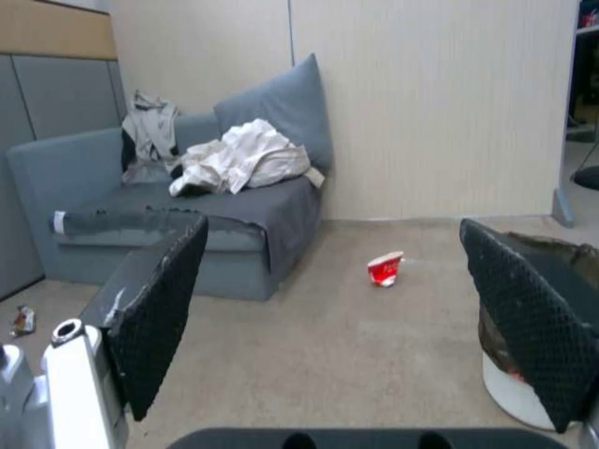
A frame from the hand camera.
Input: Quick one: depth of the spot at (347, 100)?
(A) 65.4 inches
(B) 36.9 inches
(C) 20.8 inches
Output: (A)
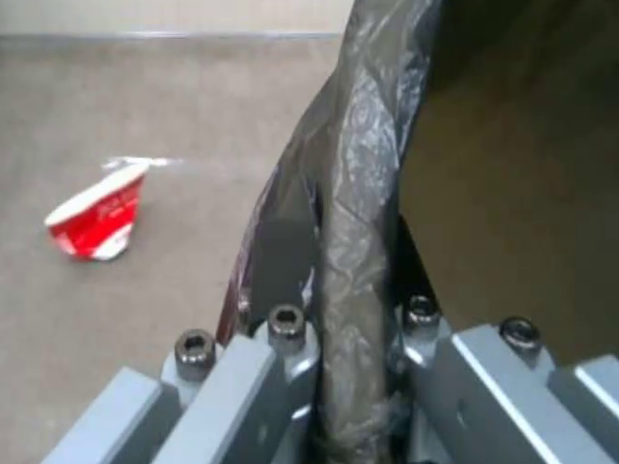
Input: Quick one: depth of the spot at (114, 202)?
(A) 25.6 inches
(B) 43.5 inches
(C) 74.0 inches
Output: (A)
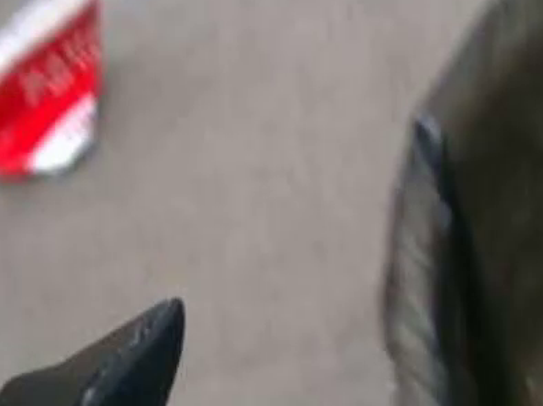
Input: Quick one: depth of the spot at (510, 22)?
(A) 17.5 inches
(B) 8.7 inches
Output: (B)
